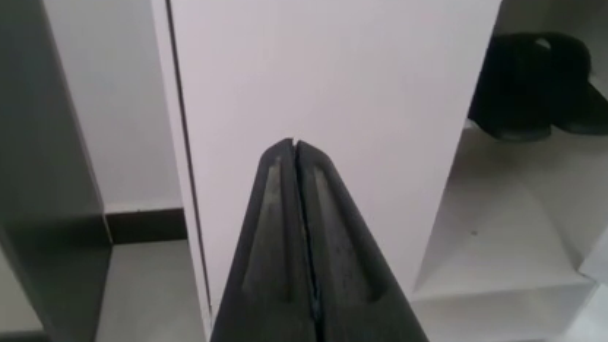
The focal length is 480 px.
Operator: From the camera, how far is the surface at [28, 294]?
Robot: 471 millimetres
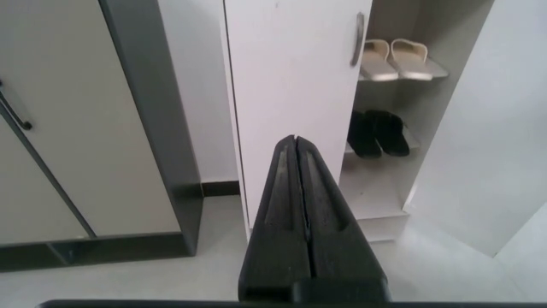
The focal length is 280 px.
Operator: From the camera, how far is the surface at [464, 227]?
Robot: 704 millimetres
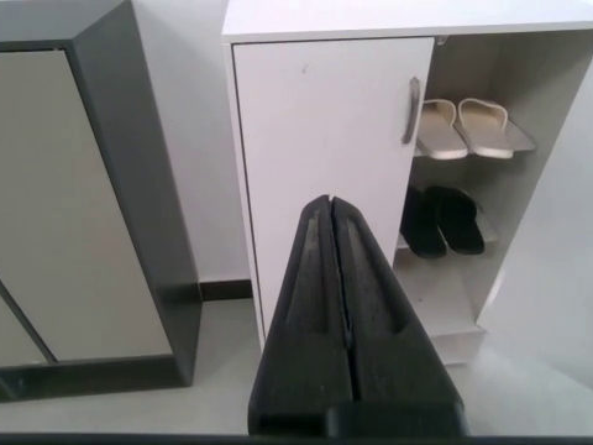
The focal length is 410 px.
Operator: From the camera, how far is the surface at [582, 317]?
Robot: 680 millimetres
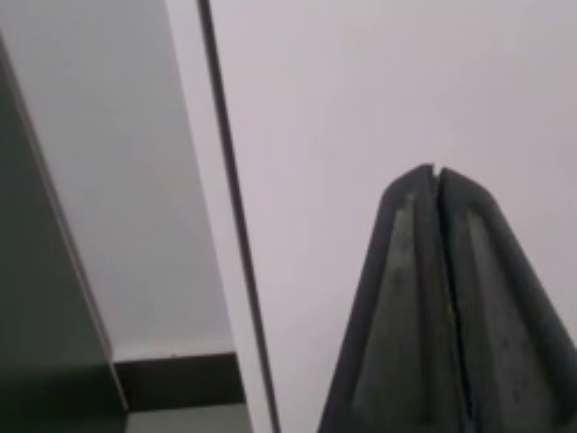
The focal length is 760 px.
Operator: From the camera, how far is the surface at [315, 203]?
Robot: 278 millimetres
